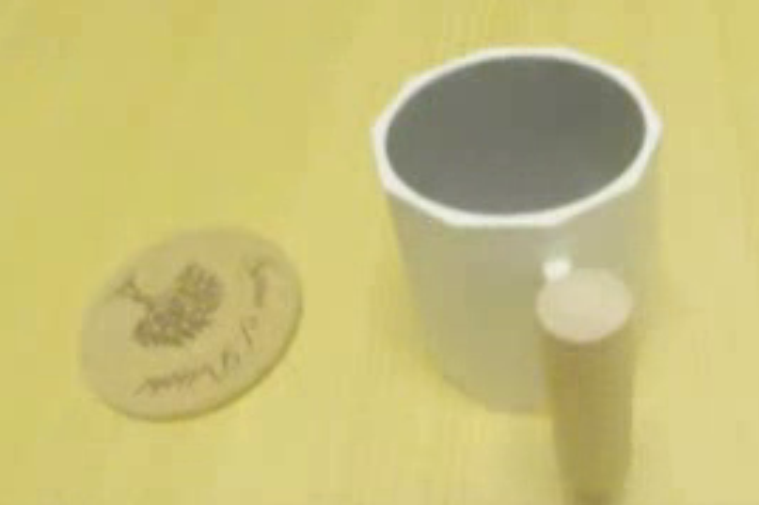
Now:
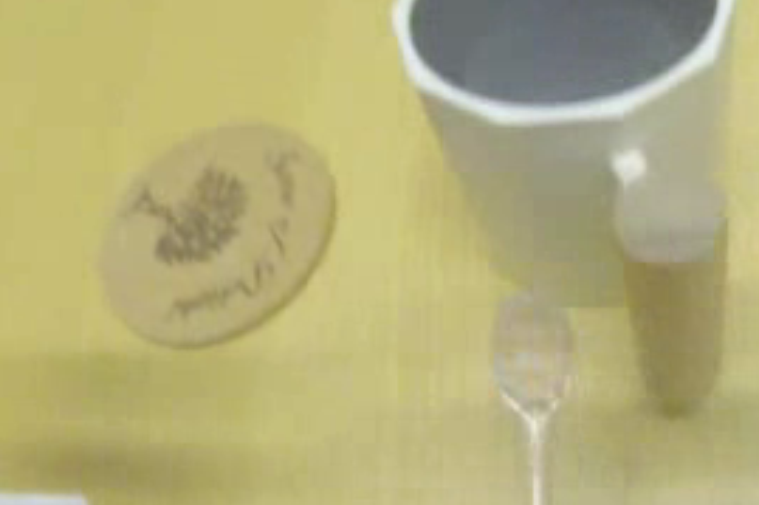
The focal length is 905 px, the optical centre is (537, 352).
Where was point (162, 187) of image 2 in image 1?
[145, 277]
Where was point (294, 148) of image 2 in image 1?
[270, 254]
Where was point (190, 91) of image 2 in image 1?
[181, 194]
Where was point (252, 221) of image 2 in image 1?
[225, 315]
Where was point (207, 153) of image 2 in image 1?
[190, 251]
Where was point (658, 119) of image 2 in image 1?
[586, 229]
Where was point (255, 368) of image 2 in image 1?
[212, 445]
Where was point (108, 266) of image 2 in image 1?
[87, 342]
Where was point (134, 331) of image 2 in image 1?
[105, 401]
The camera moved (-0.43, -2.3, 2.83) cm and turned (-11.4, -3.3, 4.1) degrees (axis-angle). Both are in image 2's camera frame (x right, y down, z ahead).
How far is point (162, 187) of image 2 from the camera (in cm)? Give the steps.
Match in image 1: (145, 277)
Lens distortion: too large to triangulate
Estimated depth ≈ 32.9 cm
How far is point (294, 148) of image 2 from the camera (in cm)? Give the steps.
Match in image 1: (270, 254)
Lens distortion: too large to triangulate
Estimated depth ≈ 32.6 cm
